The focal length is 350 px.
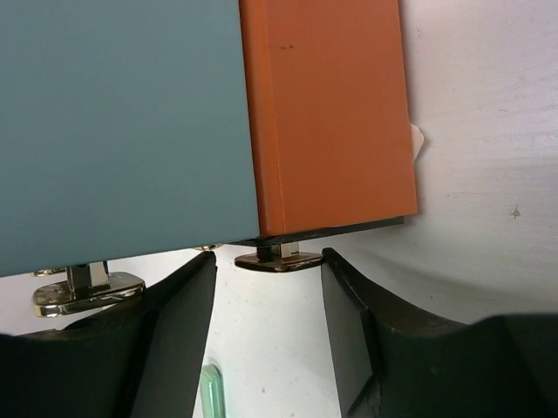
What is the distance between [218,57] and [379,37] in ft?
0.194

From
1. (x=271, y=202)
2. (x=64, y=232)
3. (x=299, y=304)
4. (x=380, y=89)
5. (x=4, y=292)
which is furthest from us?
(x=4, y=292)

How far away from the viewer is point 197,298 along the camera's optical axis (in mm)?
112

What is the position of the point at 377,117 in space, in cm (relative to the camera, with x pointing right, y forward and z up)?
(3.2, 11.4, 3.1)

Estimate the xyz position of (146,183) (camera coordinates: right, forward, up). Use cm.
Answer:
(-3.1, 7.8, 0.6)

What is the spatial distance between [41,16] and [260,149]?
0.178ft

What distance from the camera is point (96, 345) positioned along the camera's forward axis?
5.3 centimetres

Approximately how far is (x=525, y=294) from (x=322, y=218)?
0.230ft

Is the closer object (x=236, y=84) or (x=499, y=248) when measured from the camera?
(x=236, y=84)

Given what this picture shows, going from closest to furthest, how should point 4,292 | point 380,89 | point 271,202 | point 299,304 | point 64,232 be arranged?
1. point 64,232
2. point 271,202
3. point 380,89
4. point 299,304
5. point 4,292

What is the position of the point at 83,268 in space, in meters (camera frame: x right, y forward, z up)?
(-0.051, 0.089, -0.015)

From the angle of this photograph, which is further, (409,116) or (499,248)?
(409,116)

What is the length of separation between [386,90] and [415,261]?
2.66 inches

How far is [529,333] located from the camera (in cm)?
3.3

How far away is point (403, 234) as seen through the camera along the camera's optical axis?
5.57 inches

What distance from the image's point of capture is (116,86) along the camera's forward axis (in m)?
0.075

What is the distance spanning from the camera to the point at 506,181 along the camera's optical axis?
10.9 cm

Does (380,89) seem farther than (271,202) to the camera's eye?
Yes

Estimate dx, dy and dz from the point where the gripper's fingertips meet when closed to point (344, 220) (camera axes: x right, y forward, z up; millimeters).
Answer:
(25, -44, 16)

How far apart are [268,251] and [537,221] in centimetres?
8.7

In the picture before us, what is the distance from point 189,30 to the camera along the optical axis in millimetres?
83

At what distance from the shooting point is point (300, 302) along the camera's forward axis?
0.200 metres

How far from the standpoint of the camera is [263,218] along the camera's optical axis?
0.307 ft

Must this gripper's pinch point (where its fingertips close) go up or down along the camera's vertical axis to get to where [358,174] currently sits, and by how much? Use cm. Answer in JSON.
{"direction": "up", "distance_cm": 3.1}

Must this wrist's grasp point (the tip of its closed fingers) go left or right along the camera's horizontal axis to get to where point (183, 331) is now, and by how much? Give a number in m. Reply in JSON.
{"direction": "left", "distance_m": 0.022}

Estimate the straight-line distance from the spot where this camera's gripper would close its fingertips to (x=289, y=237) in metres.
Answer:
0.044

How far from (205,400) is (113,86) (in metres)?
0.299
